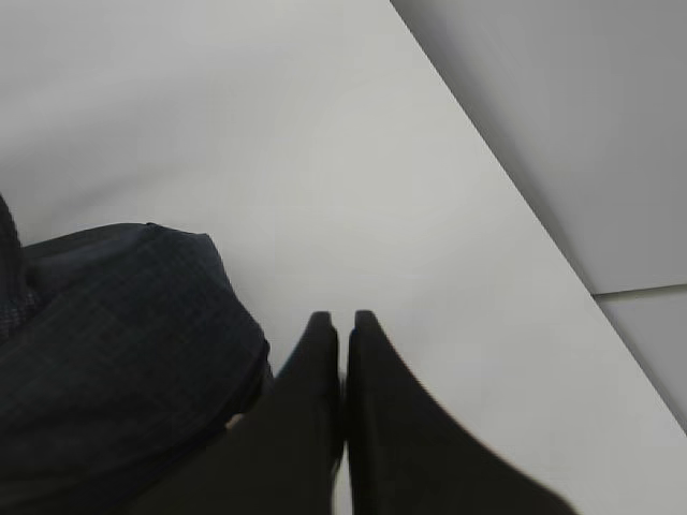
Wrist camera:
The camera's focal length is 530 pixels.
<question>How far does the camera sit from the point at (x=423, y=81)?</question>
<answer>roughly 16.2 inches</answer>
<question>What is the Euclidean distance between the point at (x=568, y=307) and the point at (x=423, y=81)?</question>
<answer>roughly 8.2 inches</answer>
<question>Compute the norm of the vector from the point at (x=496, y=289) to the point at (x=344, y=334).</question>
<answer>roughly 12.2 inches</answer>
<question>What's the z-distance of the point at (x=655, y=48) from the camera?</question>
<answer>roughly 11.4 inches</answer>
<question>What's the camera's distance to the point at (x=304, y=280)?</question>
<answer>roughly 13.6 inches</answer>
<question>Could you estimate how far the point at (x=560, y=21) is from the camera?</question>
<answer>roughly 12.9 inches</answer>
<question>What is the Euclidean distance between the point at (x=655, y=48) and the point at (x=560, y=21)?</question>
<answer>roughly 2.4 inches</answer>
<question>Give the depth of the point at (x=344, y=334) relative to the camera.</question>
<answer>roughly 4.1 inches</answer>
